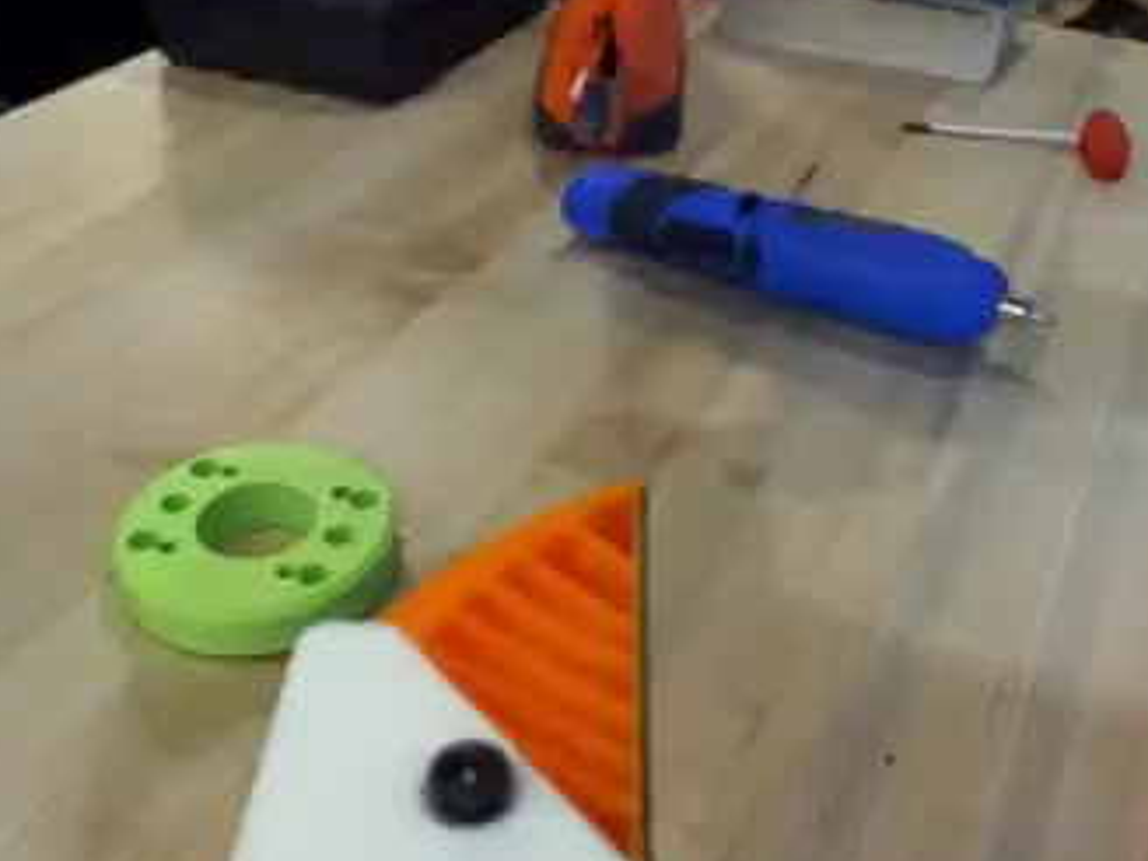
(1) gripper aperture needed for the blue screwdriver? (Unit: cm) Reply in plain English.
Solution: Probably around 4.0 cm.
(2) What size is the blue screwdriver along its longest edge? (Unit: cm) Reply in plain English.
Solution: Somewhere around 22.3 cm.
